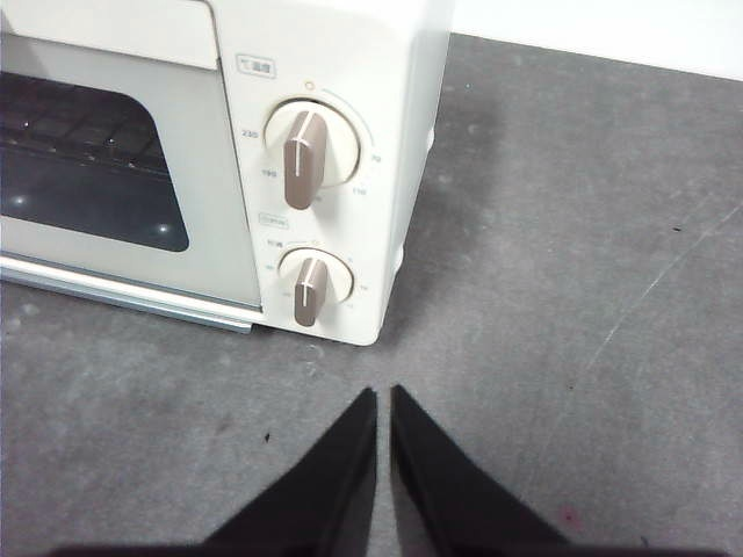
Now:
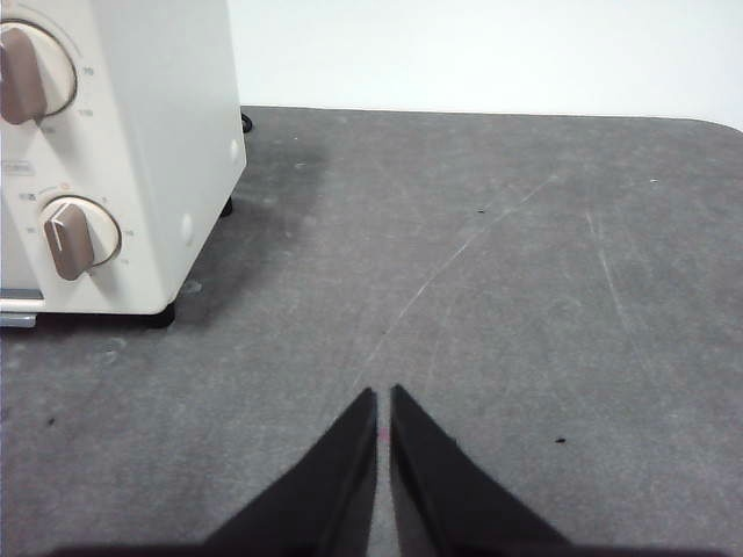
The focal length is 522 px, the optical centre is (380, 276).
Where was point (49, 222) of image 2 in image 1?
[301, 283]
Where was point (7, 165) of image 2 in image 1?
[263, 216]
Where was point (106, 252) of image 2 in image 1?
[336, 297]
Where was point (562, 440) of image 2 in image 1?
out of view
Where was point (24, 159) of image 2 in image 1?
[283, 216]
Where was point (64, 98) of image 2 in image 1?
[342, 176]
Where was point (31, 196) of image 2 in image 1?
[279, 244]
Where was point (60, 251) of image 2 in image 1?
[304, 306]
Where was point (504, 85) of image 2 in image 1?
[716, 43]
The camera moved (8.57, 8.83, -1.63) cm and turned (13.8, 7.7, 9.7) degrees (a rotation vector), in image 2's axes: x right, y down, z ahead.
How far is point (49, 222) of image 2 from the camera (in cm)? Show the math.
Match in image 1: (301, 283)
Lens distortion: small
Corrected for the turn = (301, 283) rotated by (-13.8, -7.7, -9.7) degrees = (237, 434)
Disparity in y = 434 - 222 = 212 px
Pixels from centre = 434 - 276 = 158 px
Depth = (focal length · move down - pixels from centre · move ahead) / disparity = (522 · 8.83 - 158 · (-1.63)) / 212 = (4609.26 - (-257.54)) / 212 = 4866.8 / 212 = 23.0 cm
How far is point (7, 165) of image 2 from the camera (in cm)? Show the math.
Match in image 1: (263, 216)
Lens distortion: small
Corrected for the turn = (263, 216) rotated by (-13.8, -7.7, -9.7) degrees = (188, 370)
Disparity in y = 370 - 165 = 205 px
Pixels from centre = 370 - 276 = 94 px
Depth = (focal length · move down - pixels from centre · move ahead) / disparity = (522 · 8.83 - 94 · (-1.63)) / 205 = (4609.26 - (-153.22)) / 205 = 4762.48 / 205 = 23.2 cm
